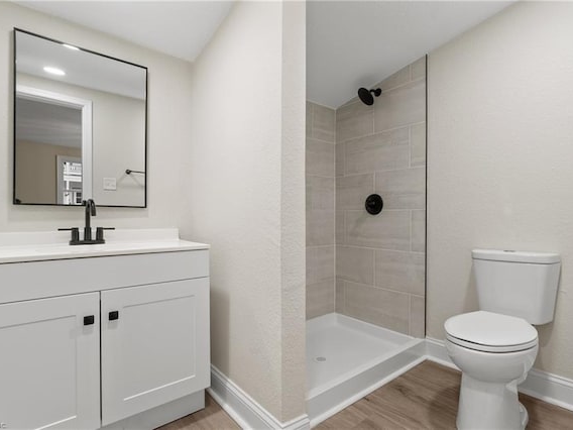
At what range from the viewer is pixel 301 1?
134 centimetres

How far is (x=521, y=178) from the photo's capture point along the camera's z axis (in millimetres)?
1728

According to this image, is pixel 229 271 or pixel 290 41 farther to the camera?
pixel 229 271

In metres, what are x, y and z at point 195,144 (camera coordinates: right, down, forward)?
(-0.61, -0.47, 2.07)

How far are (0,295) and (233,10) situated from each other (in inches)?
64.9

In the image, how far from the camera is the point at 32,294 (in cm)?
117

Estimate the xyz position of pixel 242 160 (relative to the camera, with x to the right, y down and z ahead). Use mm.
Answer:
(-219, -271, 1548)

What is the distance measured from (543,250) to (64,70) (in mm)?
2783

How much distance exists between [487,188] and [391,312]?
1.12 metres

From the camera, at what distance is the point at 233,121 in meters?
1.63

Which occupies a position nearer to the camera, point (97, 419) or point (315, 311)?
point (97, 419)

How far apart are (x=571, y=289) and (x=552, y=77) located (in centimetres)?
113

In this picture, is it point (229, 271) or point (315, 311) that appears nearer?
point (229, 271)

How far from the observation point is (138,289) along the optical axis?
139 cm

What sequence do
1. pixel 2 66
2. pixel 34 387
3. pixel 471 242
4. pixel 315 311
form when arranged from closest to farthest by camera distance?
pixel 34 387 < pixel 2 66 < pixel 471 242 < pixel 315 311

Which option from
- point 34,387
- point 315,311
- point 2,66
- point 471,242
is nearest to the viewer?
point 34,387

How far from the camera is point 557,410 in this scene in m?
1.55

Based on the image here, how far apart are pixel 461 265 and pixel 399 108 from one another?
47.8 inches

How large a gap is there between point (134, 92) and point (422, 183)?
1994mm

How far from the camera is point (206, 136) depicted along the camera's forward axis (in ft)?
6.29

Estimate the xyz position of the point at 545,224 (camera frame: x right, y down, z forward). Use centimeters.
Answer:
(141, 5, 164)

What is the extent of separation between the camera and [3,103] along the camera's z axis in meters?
1.54

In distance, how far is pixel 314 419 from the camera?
57.6 inches
